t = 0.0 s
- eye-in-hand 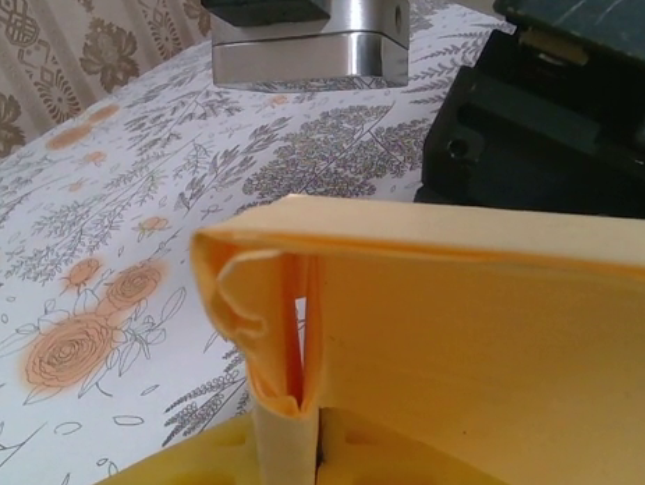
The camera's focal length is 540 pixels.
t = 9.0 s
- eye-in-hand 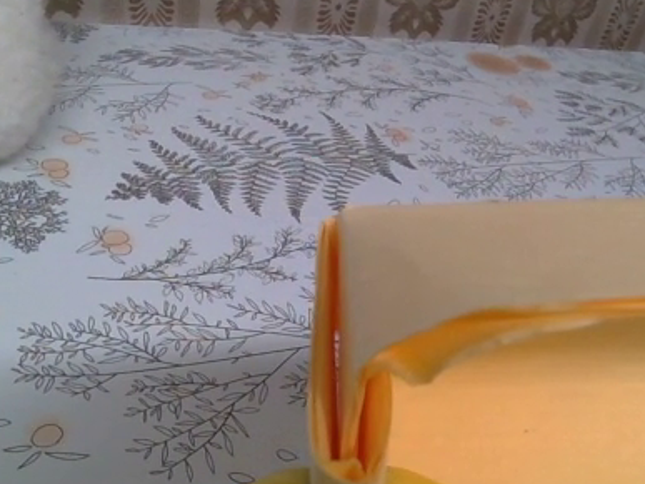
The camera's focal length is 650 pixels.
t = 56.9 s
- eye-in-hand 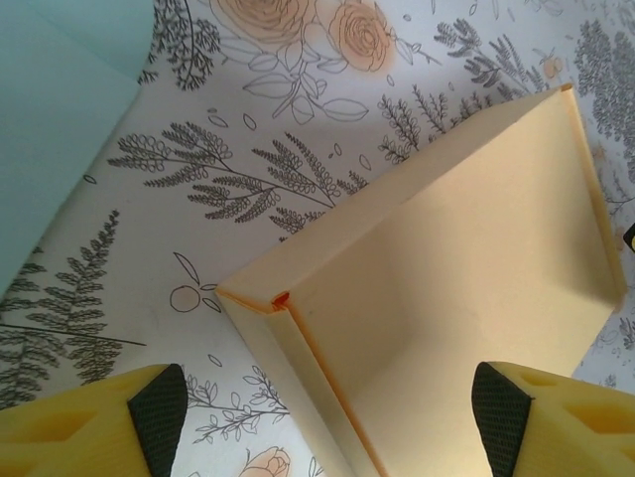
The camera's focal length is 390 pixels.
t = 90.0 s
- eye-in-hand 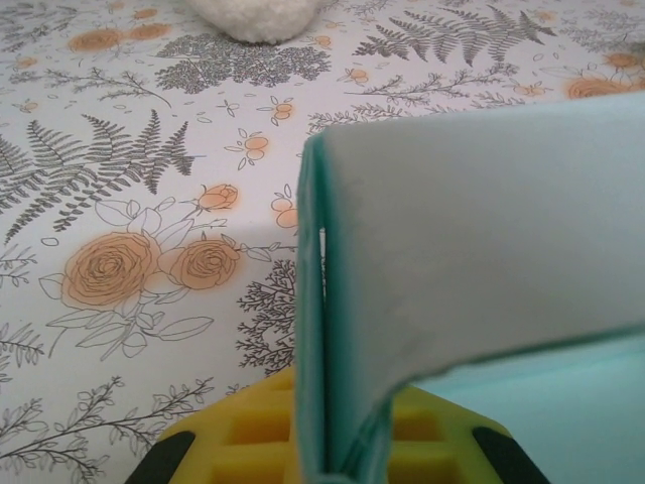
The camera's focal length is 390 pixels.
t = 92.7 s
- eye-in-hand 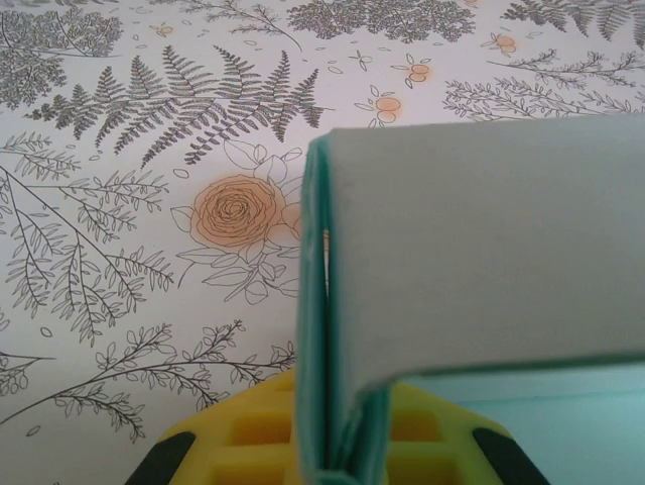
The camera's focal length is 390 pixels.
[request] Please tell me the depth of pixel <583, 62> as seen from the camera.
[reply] From the viewpoint of this photo, pixel <583, 62> is 22.5 cm away.
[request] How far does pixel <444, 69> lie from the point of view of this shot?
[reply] From the viewpoint of this photo, pixel <444, 69> is 22.3 cm away.
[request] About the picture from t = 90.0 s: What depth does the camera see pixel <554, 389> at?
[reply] From the lens, pixel <554, 389> is about 12.8 cm away.
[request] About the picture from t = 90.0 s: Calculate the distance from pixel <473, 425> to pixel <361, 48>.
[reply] Pixel <361, 48> lies at a distance from pixel <473, 425> of about 28.2 cm.
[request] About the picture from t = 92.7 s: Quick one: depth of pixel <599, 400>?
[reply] The estimated depth of pixel <599, 400> from the camera is 12.6 cm.
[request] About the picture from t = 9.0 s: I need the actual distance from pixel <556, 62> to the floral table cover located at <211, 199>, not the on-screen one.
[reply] Straight-line distance, pixel <556, 62> to the floral table cover located at <211, 199>: 35.4 cm.
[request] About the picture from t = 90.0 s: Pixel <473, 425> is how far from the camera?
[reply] From where the picture was taken, pixel <473, 425> is about 6.4 cm away.
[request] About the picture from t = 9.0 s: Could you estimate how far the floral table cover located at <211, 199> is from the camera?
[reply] The floral table cover located at <211, 199> is at a depth of 29.3 cm.
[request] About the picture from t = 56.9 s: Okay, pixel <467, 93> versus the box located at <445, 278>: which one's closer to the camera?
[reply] Between pixel <467, 93> and the box located at <445, 278>, the one more in the foreground is the box located at <445, 278>.
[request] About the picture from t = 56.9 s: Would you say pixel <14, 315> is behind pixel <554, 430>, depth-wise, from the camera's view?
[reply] Yes
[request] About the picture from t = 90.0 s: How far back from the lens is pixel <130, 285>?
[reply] The estimated depth of pixel <130, 285> from the camera is 16.2 cm.
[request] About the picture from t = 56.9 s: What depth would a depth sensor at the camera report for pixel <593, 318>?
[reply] The depth of pixel <593, 318> is 16.4 cm.
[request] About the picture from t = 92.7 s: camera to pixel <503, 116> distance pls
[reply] Pixel <503, 116> sits 20.0 cm from the camera.
